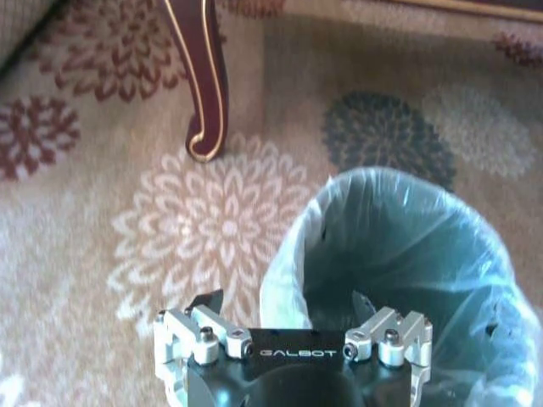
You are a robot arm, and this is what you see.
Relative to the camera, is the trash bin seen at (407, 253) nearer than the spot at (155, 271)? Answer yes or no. Yes.
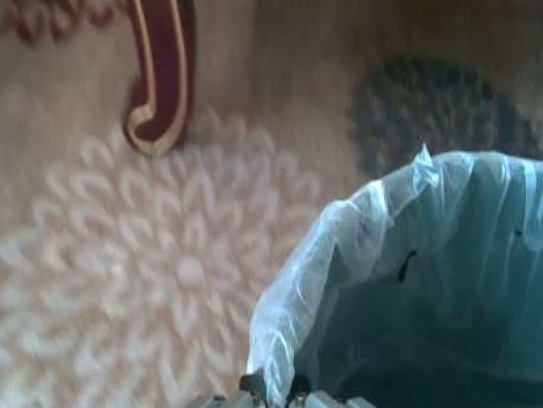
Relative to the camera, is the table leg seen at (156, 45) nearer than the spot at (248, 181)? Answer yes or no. Yes.
